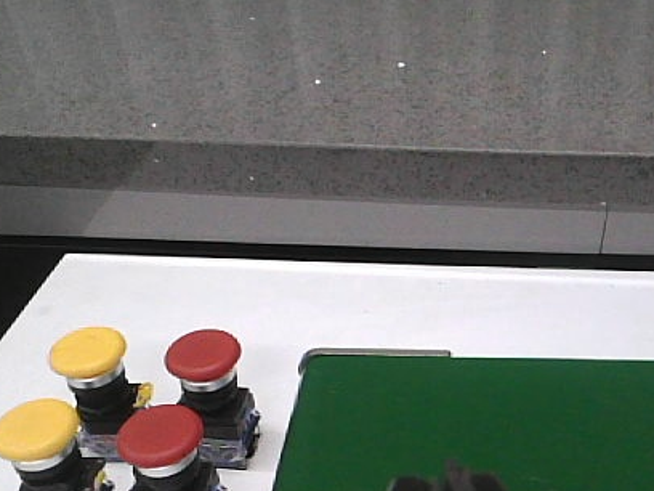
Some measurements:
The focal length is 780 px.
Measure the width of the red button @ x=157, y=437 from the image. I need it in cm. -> Looks like 3.7 centimeters.
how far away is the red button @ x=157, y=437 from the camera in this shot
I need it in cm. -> Approximately 36.0 centimeters.
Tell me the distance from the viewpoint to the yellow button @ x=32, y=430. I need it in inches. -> It's about 14.3 inches away.
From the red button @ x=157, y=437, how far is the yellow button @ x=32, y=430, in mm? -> About 58 millimeters, straight-line.
